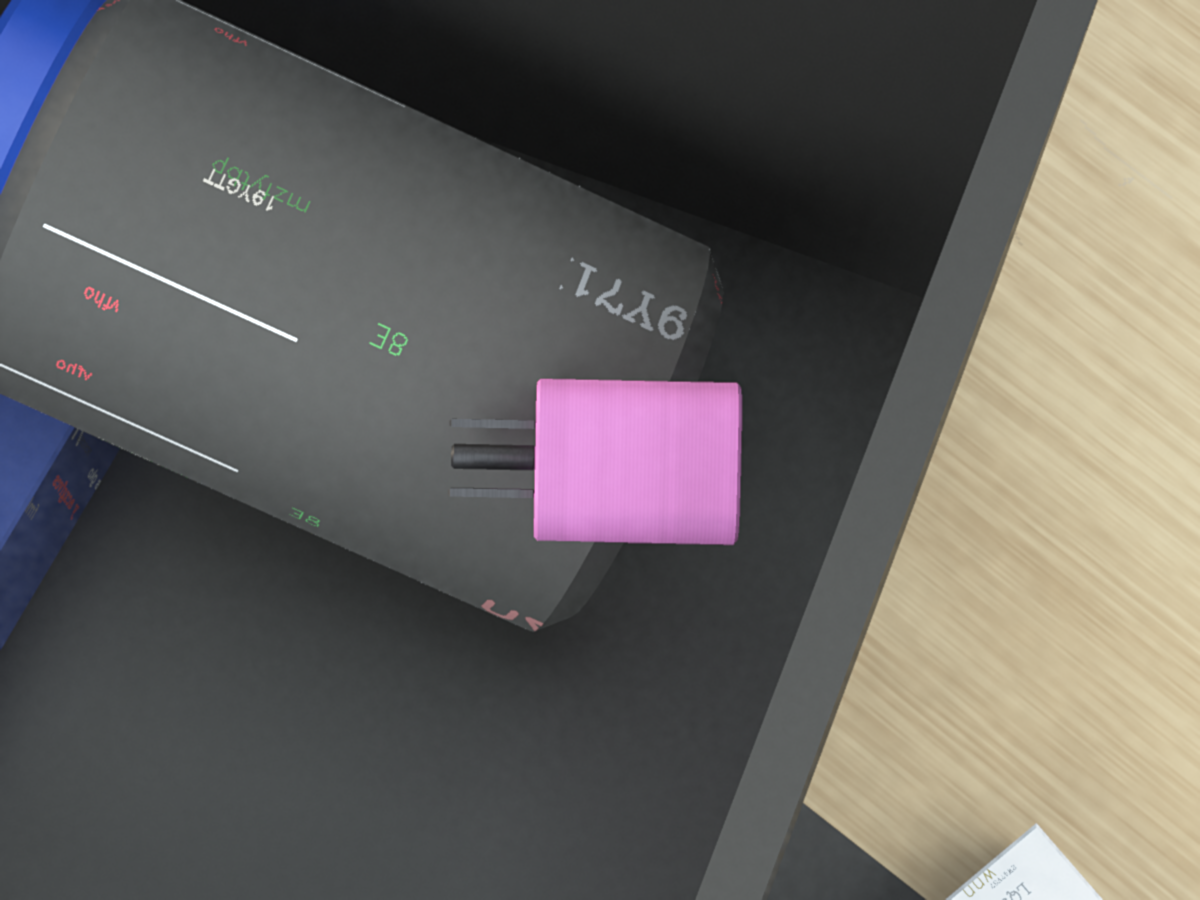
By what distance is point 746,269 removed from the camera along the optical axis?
0.66m

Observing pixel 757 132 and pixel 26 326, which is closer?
pixel 26 326

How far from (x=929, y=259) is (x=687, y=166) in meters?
0.06

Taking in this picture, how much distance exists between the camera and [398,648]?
0.64 m

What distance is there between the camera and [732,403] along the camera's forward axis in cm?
51.8

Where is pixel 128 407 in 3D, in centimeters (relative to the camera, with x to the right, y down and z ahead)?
(-9.2, -0.8, 55.9)

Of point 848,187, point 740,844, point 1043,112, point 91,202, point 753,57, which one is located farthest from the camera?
point 848,187

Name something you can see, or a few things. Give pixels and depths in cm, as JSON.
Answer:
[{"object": "charger", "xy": [623, 461], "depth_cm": 51.7}]

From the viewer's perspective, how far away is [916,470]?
1.553 feet

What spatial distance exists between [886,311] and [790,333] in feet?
0.07

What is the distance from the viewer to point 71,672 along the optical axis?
635 millimetres

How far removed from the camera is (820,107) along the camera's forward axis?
0.58m

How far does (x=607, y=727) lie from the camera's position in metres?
0.63

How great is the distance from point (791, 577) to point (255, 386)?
0.483ft

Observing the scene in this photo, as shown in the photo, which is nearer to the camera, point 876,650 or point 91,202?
point 91,202

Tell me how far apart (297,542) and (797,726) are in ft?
0.69

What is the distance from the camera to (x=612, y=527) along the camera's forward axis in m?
0.52

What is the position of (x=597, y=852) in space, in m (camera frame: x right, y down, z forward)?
(-0.001, 0.087, 0.623)
